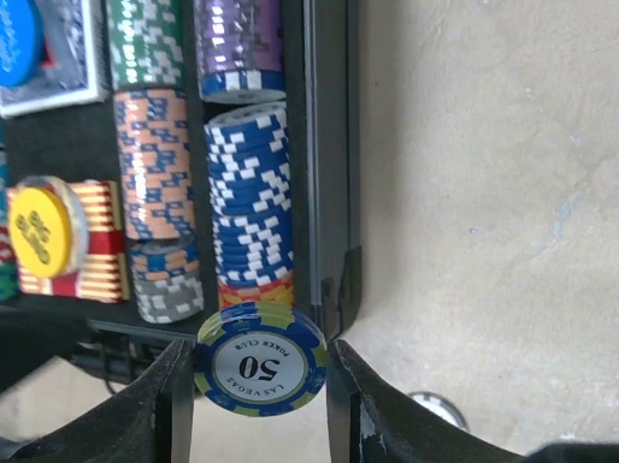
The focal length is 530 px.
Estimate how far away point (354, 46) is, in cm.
23.0
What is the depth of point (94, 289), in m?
0.29
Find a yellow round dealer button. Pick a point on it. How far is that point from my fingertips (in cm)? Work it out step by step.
Where the fingertips would meet: pixel (261, 350), depth: about 15.0 cm
Yellow round dealer button: pixel (39, 219), depth: about 28.1 cm
Forward = object depth - fingertip depth = 28.1 - 15.0 = 13.1 cm
Right of the fingertips: about -12.1 cm
Down from the fingertips: about -5.7 cm
Distance = sqrt(forward^2 + right^2 + down^2) = sqrt(13.1^2 + (-12.1)^2 + (-5.7)^2) = 18.7 cm
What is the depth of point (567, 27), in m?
0.20
